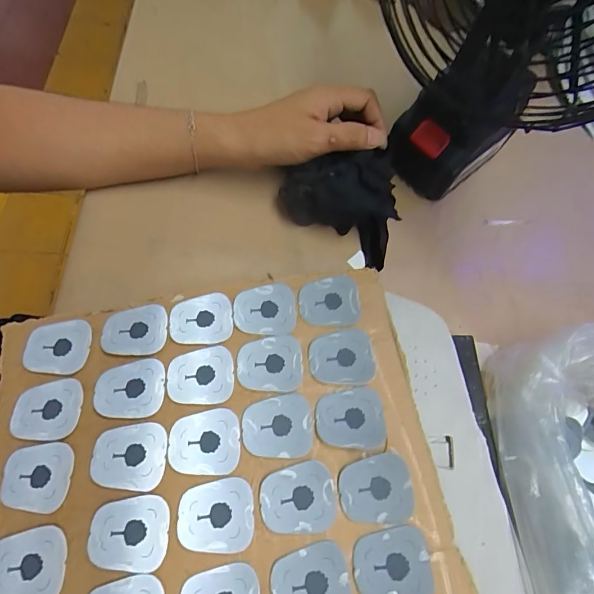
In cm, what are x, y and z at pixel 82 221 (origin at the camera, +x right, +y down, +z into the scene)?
(-16.9, -5.9, 30.8)

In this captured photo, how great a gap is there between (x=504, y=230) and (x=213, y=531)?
1.154ft

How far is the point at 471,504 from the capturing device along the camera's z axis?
212 mm

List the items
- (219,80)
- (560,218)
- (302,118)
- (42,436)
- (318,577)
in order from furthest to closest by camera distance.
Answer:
1. (219,80)
2. (560,218)
3. (302,118)
4. (42,436)
5. (318,577)

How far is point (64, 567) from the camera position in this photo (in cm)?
19.6

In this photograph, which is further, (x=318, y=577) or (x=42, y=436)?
(x=42, y=436)

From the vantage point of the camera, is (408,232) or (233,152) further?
(408,232)

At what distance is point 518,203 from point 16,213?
124.3cm

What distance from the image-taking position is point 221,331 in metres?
0.239

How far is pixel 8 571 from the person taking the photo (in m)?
0.195

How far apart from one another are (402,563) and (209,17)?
1.818ft

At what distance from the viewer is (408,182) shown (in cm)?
37.2

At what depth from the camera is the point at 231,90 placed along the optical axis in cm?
51.3

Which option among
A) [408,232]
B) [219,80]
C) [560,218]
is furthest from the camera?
[219,80]

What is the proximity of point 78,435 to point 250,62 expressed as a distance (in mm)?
444

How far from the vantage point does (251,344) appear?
0.774 feet

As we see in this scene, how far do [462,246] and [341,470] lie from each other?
244 millimetres

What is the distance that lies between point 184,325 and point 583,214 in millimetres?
410

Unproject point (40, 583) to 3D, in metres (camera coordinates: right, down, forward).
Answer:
(-0.127, 0.142, 0.193)

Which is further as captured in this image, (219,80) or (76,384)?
(219,80)

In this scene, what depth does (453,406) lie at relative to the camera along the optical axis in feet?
0.761

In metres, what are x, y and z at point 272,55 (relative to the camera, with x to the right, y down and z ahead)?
(-0.028, -0.275, 0.444)

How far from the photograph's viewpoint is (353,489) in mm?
207
